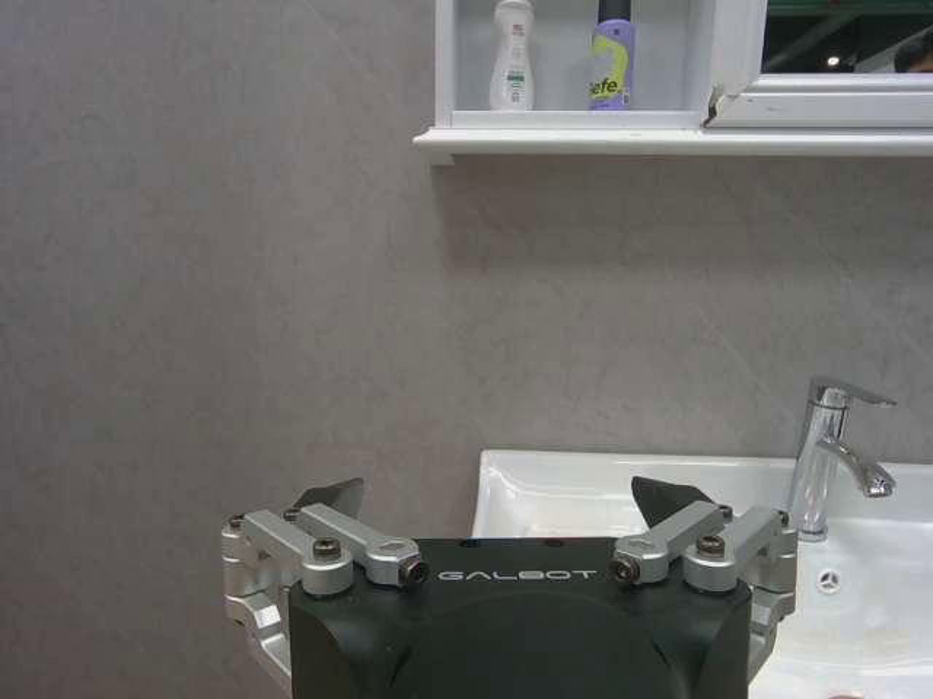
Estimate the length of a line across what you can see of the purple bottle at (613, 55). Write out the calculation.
Actual size ≈ 4.2 cm
Edges: (593, 54), (632, 56)
Size in the image = sqrt((632 - 593)^2 + (56 - 54)^2) = 39 px
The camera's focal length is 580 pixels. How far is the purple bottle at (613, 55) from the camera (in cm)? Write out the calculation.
Depth = focal length * actual size / size in the image = 580 * 4.2 / 39 = 62.5 cm
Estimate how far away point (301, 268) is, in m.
0.749
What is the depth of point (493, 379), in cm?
75.9
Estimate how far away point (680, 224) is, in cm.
70.4
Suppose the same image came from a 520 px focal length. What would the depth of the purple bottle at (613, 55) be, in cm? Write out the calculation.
Depth = focal length * actual size / size in the image = 520 * 4.2 / 39 = 56.0 cm
